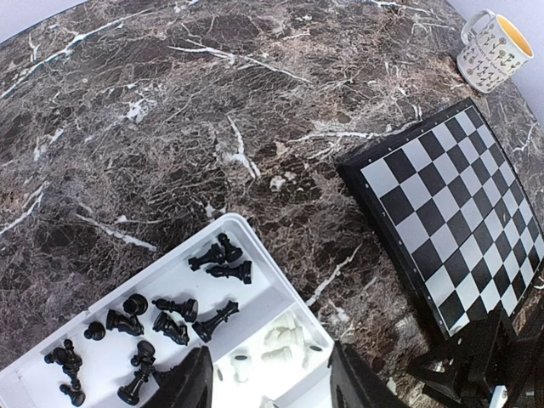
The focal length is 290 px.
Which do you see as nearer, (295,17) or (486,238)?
(486,238)

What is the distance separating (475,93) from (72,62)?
1.959ft

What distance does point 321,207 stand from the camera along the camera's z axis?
0.885ft

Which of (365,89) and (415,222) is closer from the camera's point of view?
(415,222)

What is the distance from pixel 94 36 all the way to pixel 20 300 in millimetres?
315

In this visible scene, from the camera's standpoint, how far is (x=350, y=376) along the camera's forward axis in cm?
7.0

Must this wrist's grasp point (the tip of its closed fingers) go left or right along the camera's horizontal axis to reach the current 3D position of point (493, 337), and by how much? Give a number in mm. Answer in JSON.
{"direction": "right", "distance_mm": 158}

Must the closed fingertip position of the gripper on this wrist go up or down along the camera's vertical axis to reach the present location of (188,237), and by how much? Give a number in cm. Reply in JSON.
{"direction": "up", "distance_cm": 2.6}

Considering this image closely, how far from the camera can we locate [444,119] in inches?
12.42

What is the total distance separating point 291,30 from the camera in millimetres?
333

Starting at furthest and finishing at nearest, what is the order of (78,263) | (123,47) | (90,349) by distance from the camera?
(123,47)
(78,263)
(90,349)

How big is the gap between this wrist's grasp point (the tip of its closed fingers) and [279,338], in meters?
0.140

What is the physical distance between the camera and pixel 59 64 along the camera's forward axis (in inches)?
10.49

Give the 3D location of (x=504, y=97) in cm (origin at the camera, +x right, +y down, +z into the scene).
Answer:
(46.1, -20.7, 40.2)

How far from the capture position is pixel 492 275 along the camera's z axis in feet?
0.874

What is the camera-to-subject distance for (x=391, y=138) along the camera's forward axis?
289 millimetres

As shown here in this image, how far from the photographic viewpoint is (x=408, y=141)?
292 millimetres

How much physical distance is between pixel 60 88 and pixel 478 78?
59.2 centimetres

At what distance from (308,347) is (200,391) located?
0.175 metres

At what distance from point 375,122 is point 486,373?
0.898ft

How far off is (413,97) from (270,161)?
0.749ft

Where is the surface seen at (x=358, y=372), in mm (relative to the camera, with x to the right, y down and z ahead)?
(26, 47, 71)

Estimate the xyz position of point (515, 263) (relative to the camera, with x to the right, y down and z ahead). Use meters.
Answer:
(0.328, 0.076, 0.279)

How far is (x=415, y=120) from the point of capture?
326mm

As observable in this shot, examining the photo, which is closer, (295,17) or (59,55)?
(59,55)

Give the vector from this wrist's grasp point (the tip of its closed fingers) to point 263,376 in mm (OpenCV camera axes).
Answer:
(-4, 88, 121)

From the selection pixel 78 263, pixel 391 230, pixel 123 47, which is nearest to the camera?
pixel 78 263
